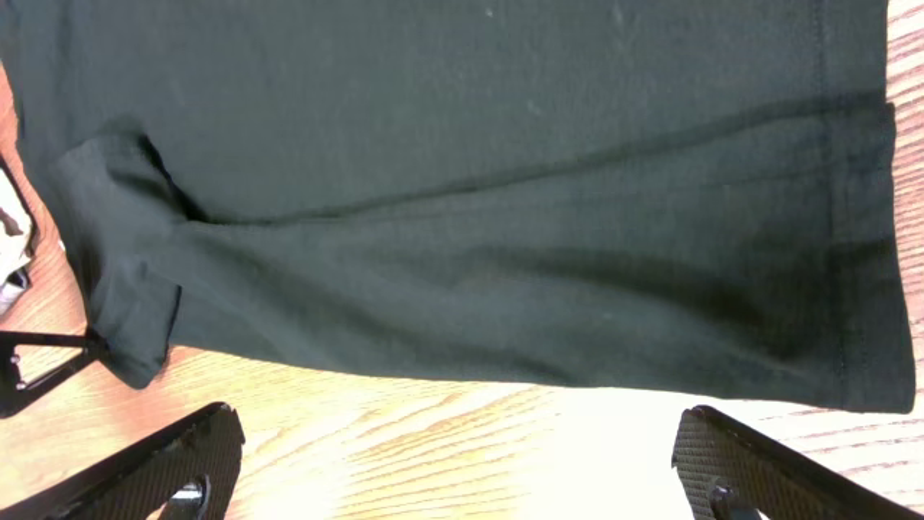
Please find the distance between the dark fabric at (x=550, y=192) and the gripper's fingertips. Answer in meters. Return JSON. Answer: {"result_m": 0.155}
